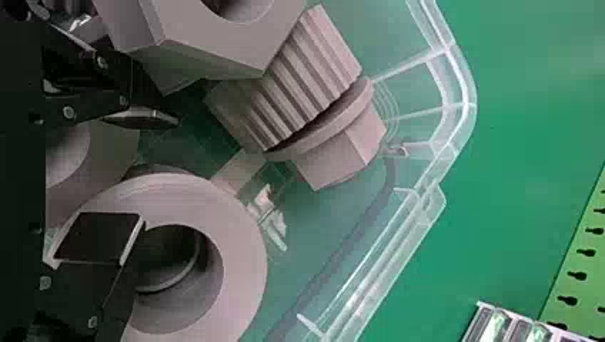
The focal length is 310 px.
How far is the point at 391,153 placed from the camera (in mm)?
222

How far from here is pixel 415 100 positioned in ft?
0.747

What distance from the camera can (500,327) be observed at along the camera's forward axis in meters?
0.374

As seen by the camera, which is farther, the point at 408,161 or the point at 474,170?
the point at 474,170

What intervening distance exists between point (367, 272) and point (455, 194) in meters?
0.303

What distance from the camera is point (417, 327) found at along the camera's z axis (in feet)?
1.213

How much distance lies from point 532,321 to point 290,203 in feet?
1.095

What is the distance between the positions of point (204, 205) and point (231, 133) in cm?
6.9

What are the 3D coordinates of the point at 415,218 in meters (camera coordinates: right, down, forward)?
(0.066, 0.026, 0.180)

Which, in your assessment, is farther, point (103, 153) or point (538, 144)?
point (538, 144)

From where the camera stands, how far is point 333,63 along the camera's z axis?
0.186 meters

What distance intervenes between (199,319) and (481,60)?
0.491 metres

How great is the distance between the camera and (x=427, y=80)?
212 mm

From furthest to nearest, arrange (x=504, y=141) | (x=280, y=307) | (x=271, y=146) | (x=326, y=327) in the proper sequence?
(x=504, y=141) > (x=271, y=146) > (x=280, y=307) > (x=326, y=327)

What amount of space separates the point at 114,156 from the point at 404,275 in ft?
1.061

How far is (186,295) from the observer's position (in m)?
0.182

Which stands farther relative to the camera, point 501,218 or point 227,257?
point 501,218

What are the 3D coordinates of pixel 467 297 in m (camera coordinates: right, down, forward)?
(0.222, 0.168, 0.415)

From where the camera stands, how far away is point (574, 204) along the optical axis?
22.23 inches

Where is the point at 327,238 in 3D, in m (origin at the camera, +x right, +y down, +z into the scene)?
(0.015, 0.040, 0.192)

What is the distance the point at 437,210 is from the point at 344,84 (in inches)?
3.83

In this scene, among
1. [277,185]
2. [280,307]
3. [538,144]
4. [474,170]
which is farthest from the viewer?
[538,144]

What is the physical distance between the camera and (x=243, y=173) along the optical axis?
268mm
